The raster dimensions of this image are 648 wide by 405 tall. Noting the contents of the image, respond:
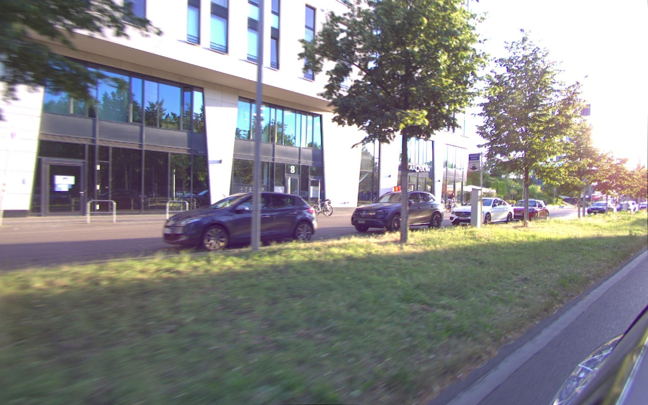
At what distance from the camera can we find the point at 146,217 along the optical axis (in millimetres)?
15449

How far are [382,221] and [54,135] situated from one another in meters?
14.6

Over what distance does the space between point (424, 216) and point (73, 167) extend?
51.4 feet

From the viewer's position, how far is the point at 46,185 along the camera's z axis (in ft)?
48.0

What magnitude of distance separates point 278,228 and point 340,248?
6.67 feet

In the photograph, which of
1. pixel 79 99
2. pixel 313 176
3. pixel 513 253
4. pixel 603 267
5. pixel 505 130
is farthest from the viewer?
pixel 313 176

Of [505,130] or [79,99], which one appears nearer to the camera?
[79,99]

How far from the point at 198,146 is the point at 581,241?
57.7 feet

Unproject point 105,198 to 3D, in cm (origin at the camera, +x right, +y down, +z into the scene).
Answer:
(-1024, 0, 1604)

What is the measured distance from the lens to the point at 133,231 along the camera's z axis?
11253 millimetres

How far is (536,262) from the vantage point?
7148 mm

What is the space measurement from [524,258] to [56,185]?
58.5 feet

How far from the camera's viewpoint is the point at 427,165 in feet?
111

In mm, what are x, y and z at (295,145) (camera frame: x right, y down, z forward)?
(-1661, -3515, 23229)

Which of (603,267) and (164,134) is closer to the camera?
(603,267)

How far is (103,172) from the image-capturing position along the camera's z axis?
630 inches

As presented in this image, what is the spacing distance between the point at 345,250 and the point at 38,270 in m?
5.41

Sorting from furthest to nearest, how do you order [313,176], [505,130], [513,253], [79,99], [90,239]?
[313,176] > [505,130] > [90,239] > [513,253] > [79,99]

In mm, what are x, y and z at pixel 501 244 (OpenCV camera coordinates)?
(5196, 1252, 9605)

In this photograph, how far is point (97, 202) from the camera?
51.9 ft

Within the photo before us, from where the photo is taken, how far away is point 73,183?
15188mm

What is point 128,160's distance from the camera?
1665cm

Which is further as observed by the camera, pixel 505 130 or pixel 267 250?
pixel 505 130
